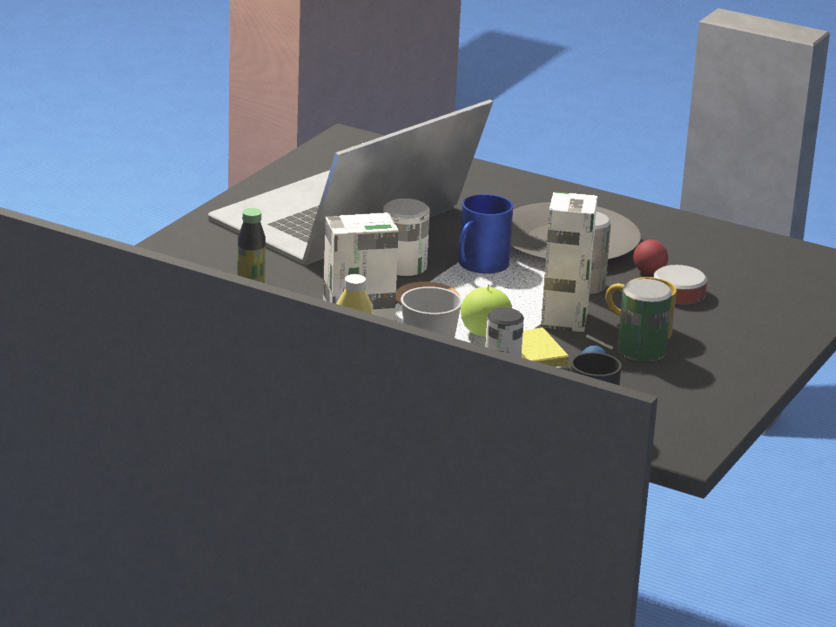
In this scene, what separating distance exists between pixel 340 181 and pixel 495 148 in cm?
270.2

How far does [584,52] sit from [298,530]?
13.189 feet

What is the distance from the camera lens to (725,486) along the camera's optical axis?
15.801ft

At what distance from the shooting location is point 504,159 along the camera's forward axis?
632.0cm

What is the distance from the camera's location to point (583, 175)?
6.247m

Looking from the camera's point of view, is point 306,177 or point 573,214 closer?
point 573,214

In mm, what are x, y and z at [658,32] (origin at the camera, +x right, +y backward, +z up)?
(747, -7292, 872)

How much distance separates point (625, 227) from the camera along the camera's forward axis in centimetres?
395.7

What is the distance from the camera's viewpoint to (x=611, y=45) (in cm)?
716.6

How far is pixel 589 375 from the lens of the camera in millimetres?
3307

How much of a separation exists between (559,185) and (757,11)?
11.614 ft

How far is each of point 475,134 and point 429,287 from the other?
499 mm

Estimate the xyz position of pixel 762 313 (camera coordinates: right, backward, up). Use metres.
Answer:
(0.546, -3.724, -0.001)

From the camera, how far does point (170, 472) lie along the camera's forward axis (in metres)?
3.369

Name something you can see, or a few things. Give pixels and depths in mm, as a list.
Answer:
- ball (650, 257): 3801 mm
- can (644, 320): 3518 mm

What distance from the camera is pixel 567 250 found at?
358.0 centimetres

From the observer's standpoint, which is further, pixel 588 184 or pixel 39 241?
pixel 588 184

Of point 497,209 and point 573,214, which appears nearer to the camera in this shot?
point 573,214
